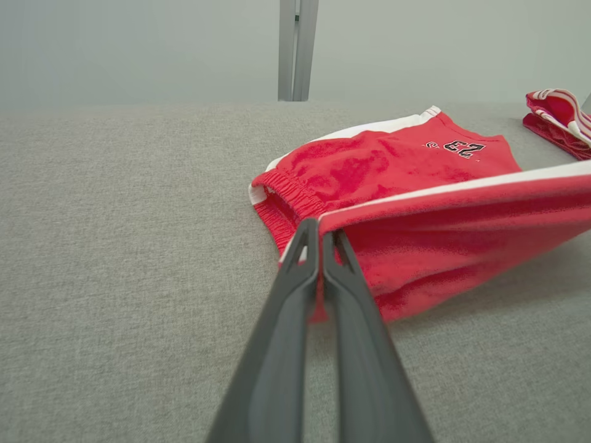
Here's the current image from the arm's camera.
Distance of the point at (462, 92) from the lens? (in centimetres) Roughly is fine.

80 centimetres

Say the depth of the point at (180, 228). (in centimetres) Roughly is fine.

22 centimetres

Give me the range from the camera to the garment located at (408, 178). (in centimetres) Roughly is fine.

27 centimetres

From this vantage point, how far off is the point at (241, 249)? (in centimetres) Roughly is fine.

22 centimetres

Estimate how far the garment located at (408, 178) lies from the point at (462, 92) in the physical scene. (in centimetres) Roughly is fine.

71 centimetres

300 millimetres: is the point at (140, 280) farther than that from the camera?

No

